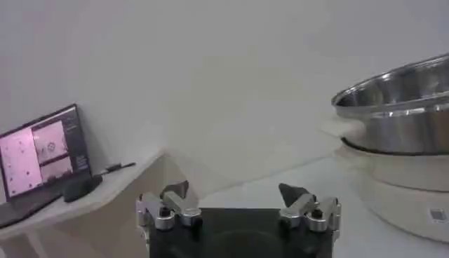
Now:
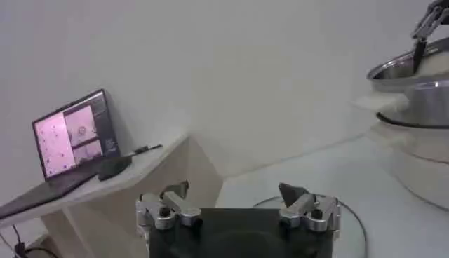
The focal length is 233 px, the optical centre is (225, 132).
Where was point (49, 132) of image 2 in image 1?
[14, 149]
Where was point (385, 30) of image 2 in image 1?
[352, 54]
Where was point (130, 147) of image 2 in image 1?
[102, 165]
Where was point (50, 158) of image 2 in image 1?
[13, 176]
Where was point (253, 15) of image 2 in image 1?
[229, 36]
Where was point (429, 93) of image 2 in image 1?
[384, 122]
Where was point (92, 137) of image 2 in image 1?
[62, 153]
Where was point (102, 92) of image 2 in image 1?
[74, 107]
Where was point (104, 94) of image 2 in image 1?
[77, 109]
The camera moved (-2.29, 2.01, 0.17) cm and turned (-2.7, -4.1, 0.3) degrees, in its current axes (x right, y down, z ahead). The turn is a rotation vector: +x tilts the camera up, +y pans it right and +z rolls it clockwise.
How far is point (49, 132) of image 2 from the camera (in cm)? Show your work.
Match in image 1: (14, 149)
Lens distortion: small
Corrected for the turn = (14, 149) rotated by (2.7, 4.1, -0.3) degrees = (43, 138)
Parallax in x = 43 - 49 = -6 px, too small to triangulate
Estimated depth ≈ 86.1 cm
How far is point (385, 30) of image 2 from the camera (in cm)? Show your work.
Match in image 1: (352, 54)
Lens distortion: small
Corrected for the turn = (352, 54) rotated by (2.7, 4.1, -0.3) degrees = (377, 37)
Parallax in x = 377 - 385 = -8 px, too small to triangulate
Estimated depth ≈ 62.6 cm
